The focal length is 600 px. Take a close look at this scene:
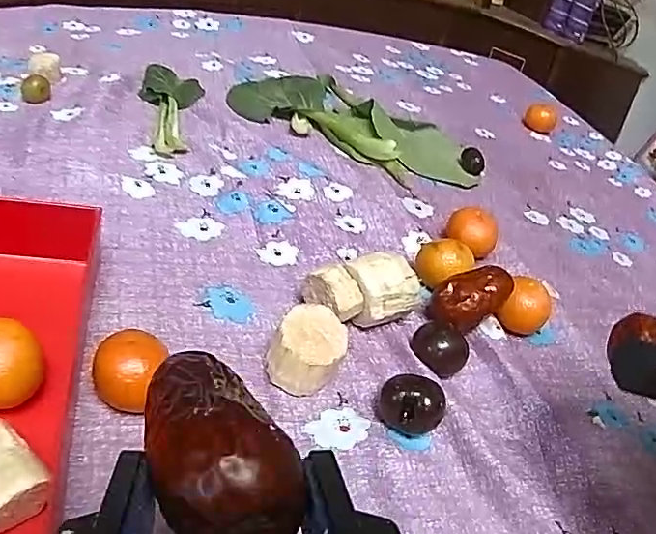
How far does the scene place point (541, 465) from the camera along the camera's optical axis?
0.813 feet

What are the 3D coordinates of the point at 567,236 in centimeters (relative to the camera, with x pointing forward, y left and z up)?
(44.5, -19.1, 2.6)

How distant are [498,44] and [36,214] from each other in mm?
1560

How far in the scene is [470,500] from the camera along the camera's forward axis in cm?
22.8

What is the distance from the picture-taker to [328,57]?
64.9 cm

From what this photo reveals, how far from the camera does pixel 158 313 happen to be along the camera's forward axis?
26.9 centimetres

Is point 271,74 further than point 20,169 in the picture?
Yes

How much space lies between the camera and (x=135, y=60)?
0.53 m

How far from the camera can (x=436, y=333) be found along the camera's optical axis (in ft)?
0.91

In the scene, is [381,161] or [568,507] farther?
[381,161]

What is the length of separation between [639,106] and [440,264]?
1746 millimetres

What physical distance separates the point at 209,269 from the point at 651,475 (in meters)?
0.26

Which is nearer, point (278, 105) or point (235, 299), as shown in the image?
point (235, 299)

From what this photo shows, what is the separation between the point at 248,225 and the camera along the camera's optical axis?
1.126 ft

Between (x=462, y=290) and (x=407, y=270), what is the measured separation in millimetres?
31

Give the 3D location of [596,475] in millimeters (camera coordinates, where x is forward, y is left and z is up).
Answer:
(252, -132, -95)

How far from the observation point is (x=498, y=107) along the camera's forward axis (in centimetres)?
67.0

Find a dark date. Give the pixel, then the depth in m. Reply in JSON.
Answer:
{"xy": [225, 471], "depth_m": 0.096}
